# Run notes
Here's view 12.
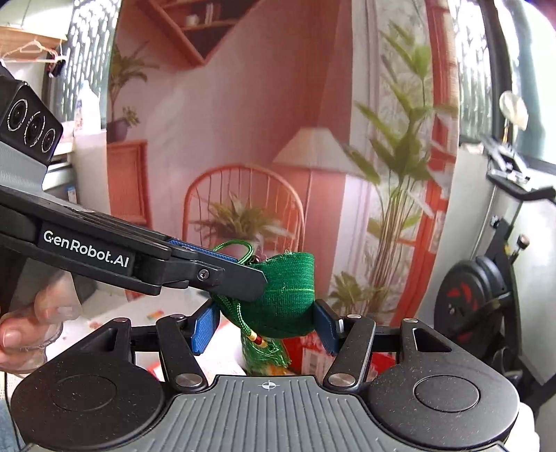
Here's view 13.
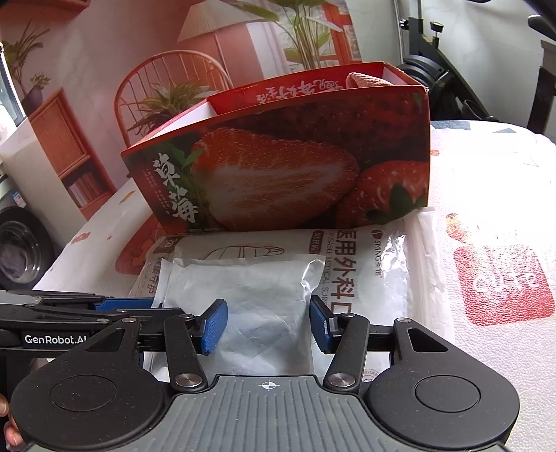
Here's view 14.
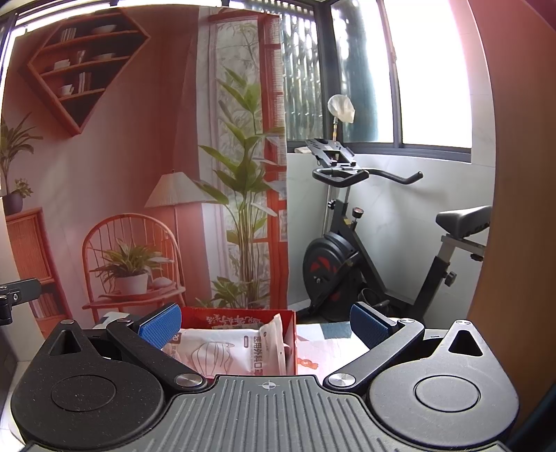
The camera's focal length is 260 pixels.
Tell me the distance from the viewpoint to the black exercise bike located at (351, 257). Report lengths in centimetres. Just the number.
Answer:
118.5
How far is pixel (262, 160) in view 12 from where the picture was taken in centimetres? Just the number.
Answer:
77.1
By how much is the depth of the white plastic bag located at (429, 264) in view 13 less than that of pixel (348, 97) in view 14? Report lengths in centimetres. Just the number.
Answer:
139.7
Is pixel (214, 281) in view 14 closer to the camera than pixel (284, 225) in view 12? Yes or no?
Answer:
no
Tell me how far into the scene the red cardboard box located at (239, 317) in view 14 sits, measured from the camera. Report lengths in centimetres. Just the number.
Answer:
60.4
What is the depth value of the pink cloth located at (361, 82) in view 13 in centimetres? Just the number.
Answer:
20.6
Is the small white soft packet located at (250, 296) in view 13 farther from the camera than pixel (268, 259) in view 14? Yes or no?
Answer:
no
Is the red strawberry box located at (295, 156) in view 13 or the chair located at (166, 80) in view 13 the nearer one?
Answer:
red strawberry box
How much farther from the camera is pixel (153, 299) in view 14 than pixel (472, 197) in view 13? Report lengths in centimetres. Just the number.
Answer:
80.4
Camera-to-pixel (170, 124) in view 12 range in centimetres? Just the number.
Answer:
75.9
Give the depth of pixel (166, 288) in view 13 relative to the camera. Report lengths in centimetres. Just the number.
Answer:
18.5
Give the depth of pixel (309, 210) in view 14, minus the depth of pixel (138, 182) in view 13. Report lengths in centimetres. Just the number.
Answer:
134.7
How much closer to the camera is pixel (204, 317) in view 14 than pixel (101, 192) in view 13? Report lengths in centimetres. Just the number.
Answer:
23.5
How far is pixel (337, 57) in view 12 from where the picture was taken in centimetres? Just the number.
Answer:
61.2
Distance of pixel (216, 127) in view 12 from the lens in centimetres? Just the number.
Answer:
74.9
